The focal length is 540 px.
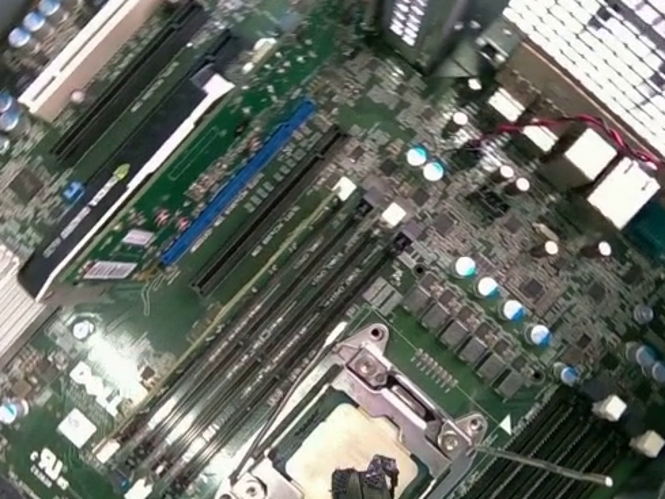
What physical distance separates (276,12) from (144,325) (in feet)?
0.481

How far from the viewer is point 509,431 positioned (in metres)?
0.226

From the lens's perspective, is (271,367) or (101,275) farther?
(271,367)

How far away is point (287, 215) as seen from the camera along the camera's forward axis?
0.229 meters

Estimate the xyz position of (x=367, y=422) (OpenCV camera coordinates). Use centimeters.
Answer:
(1.4, 7.0, 21.7)

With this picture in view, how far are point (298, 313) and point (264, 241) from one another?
3.4 cm

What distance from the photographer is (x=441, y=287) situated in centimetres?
22.8

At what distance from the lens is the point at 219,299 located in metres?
0.227

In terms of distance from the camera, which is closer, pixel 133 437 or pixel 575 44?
pixel 575 44

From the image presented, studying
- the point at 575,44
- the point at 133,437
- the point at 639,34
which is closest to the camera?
the point at 639,34

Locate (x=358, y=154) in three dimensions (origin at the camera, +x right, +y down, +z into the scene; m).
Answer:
(0.011, -0.041, 0.232)

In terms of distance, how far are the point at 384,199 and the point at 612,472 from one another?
0.149 m

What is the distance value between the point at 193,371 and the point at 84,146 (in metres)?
0.106

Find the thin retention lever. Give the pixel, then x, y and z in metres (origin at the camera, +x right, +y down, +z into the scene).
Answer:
(555,468), at (0.092, 0.091, 0.222)

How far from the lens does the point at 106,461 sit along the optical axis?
8.10 inches

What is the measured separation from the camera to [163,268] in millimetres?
228

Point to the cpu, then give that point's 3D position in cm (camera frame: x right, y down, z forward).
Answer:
(344, 450), at (0.5, 8.1, 21.6)

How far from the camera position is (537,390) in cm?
22.7

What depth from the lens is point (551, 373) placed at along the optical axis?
22.7cm
